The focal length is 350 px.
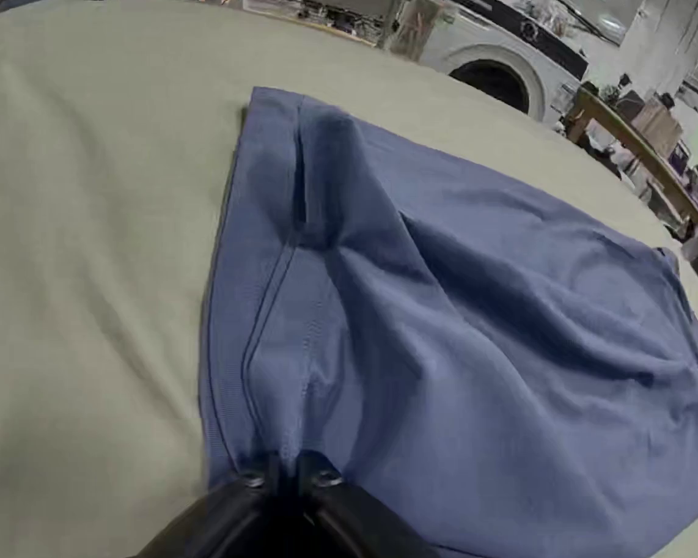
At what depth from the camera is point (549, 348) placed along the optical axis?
20.1 cm

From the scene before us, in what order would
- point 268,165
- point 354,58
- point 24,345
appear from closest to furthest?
point 24,345, point 268,165, point 354,58

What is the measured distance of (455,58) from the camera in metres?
0.987

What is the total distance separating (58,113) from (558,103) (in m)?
1.429

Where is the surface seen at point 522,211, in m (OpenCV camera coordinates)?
(0.154, -0.059, 0.283)

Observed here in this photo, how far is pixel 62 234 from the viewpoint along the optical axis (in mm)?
103

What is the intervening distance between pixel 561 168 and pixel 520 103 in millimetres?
794

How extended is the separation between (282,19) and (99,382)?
0.809m

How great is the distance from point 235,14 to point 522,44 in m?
0.916

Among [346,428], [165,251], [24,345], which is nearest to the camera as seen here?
[24,345]

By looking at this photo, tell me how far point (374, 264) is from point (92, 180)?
0.150m

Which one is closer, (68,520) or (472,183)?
(68,520)

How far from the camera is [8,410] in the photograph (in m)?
0.061

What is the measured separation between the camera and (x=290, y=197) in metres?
0.193

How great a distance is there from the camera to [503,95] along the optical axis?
3.574ft

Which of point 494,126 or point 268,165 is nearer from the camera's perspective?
point 268,165

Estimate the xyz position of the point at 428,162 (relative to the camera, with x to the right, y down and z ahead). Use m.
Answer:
(0.064, -0.091, 0.265)

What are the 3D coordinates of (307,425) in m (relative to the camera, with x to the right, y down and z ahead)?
(-0.016, 0.062, 0.138)

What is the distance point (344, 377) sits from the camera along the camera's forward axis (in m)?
0.158

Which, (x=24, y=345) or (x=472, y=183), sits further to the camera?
(x=472, y=183)

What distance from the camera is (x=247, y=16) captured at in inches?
21.43

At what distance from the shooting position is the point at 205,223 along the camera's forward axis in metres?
0.137

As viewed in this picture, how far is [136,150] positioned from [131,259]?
0.253ft
